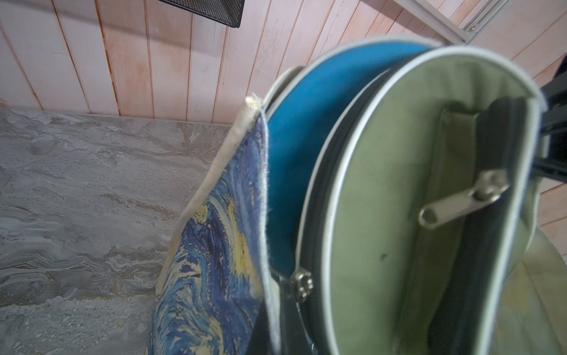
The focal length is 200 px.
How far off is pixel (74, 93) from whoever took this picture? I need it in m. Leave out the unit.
0.375

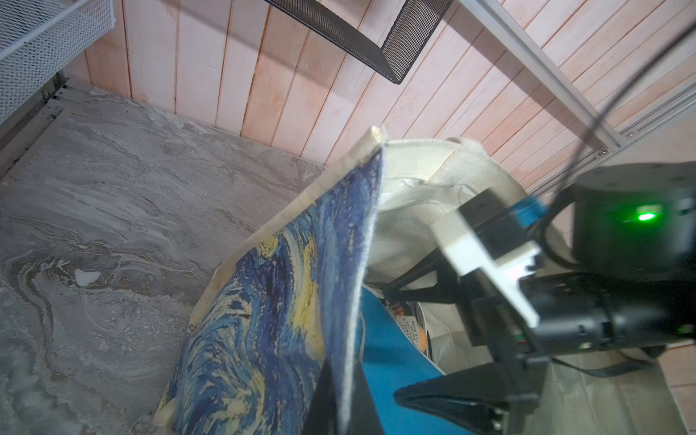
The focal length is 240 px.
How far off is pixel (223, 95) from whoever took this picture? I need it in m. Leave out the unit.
0.455

